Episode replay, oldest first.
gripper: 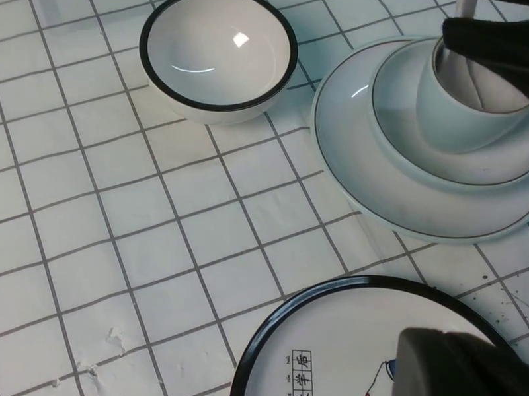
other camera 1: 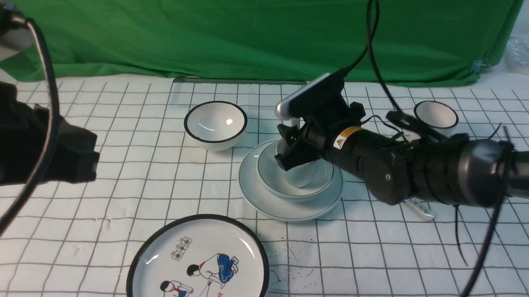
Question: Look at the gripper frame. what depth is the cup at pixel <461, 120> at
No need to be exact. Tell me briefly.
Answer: Relative to the camera, the cup at pixel <461, 120> sits at a depth of 40 centimeters.

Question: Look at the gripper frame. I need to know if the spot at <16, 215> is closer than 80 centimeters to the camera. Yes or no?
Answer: yes

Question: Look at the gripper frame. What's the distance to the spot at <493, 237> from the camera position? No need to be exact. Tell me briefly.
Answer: The depth of the spot at <493, 237> is 43 centimeters.

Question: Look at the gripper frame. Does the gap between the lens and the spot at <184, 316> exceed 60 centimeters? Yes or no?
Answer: no

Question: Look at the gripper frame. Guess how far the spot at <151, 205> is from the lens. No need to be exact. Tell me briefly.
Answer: Measured from the camera, the spot at <151, 205> is 42 centimeters away.

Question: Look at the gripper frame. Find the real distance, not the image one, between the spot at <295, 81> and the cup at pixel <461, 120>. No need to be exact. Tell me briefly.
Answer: Straight-line distance, the spot at <295, 81> to the cup at pixel <461, 120>: 14 centimeters.

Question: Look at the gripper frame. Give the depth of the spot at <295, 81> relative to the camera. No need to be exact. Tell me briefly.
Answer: The depth of the spot at <295, 81> is 49 centimeters.

